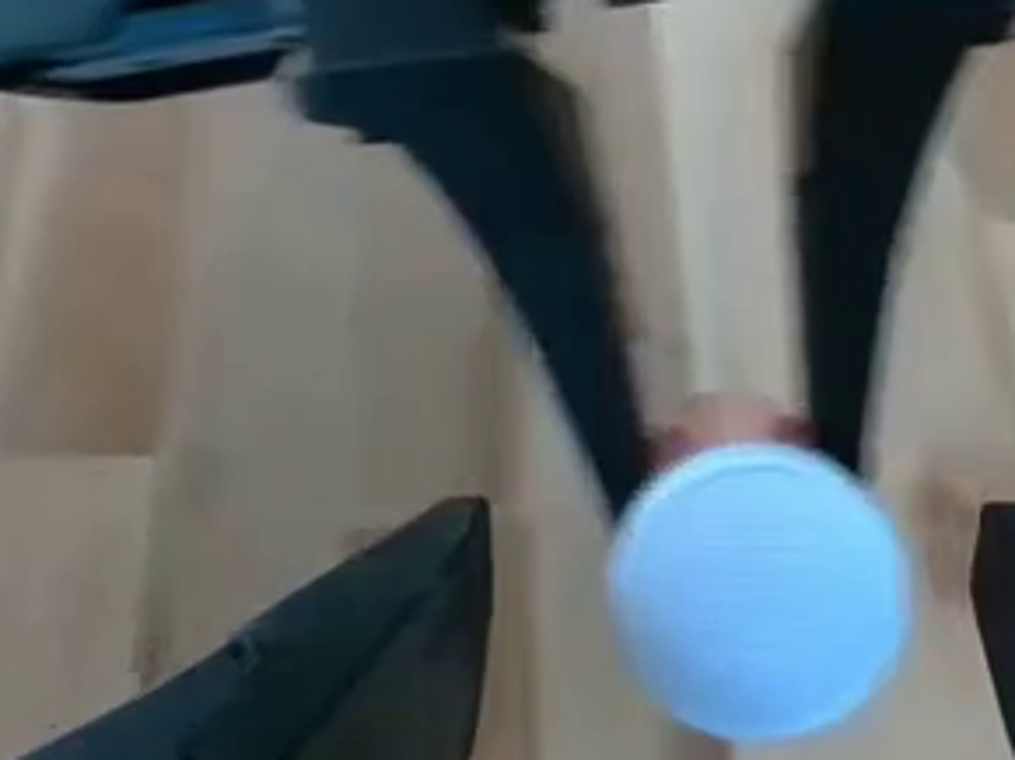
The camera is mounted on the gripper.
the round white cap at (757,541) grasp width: 1.1 in
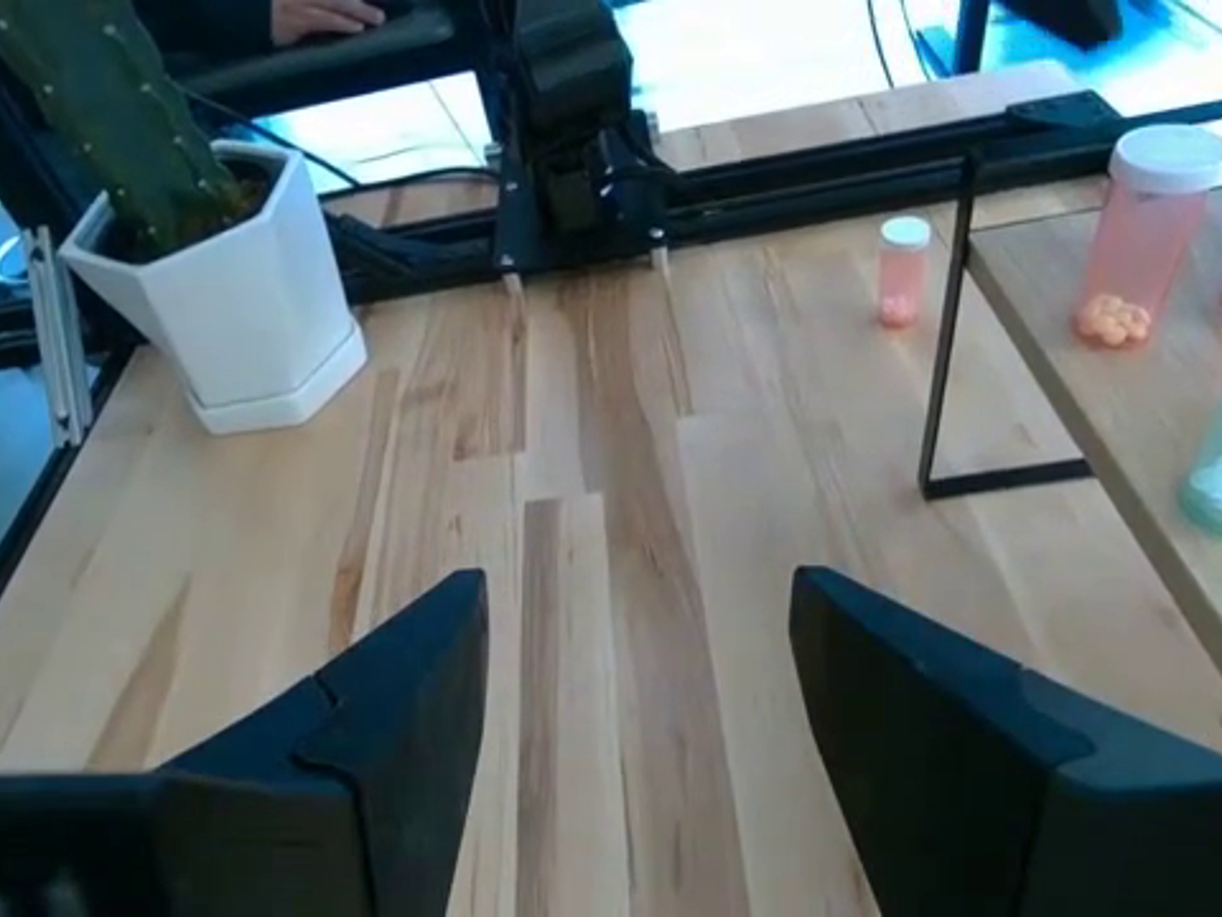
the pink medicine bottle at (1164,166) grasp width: 1.0 in
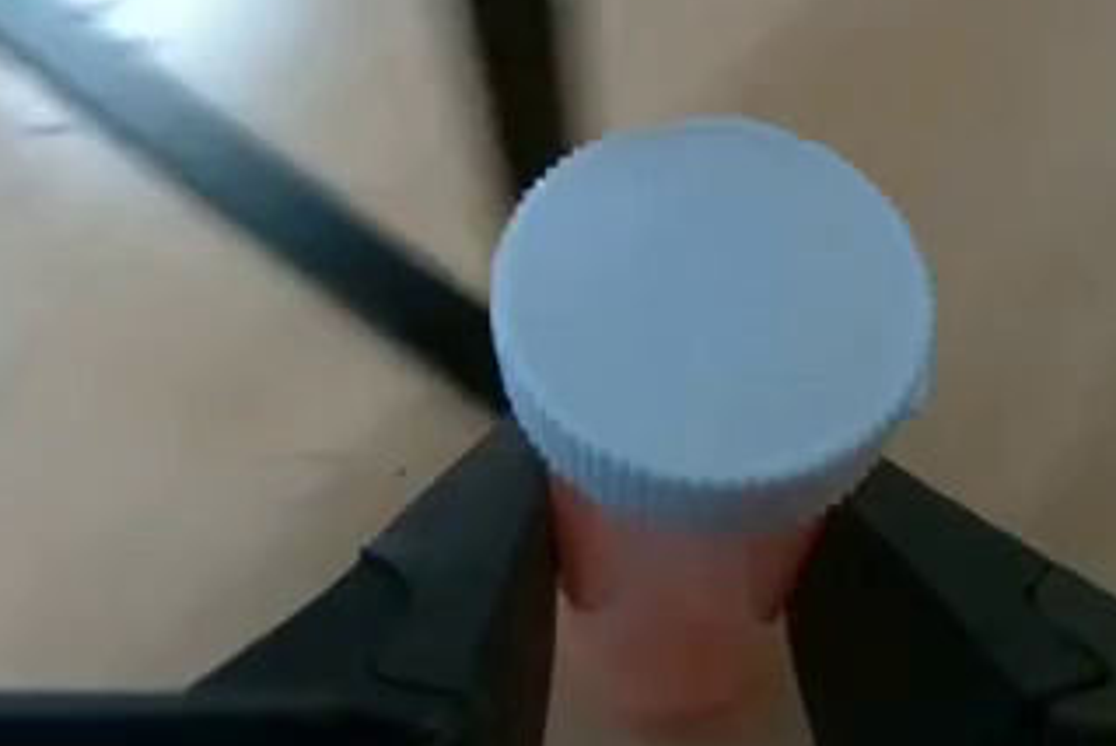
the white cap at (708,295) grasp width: 1.0 in
